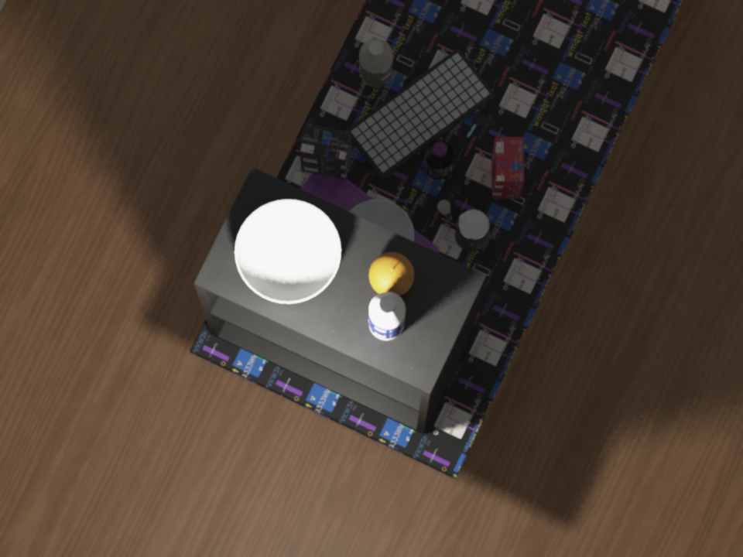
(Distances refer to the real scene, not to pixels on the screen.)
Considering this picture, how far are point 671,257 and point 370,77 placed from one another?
1139 mm

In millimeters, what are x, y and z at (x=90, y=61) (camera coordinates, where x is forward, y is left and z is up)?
(6457, 680, 525)

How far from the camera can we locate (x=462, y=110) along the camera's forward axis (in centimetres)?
560.8

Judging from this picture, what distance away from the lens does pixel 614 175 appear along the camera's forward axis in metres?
6.408

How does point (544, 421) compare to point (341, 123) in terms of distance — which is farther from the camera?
point (544, 421)

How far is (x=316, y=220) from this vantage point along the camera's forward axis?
4.960 meters

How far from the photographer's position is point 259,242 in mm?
4975

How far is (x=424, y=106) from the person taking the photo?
5.609 m

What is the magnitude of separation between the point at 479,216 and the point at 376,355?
24.43 inches

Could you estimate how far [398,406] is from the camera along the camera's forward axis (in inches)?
216.16

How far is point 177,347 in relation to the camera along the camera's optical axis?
20.755 feet

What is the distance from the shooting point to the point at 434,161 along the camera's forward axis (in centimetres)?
548.1

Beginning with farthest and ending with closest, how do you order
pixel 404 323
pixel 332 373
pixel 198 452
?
1. pixel 198 452
2. pixel 332 373
3. pixel 404 323

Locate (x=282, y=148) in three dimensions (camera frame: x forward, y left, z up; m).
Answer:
(6.418, 0.215, 0.313)

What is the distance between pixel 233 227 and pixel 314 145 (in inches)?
19.36

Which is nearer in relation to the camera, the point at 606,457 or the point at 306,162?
the point at 306,162

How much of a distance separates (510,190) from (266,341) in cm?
59.2

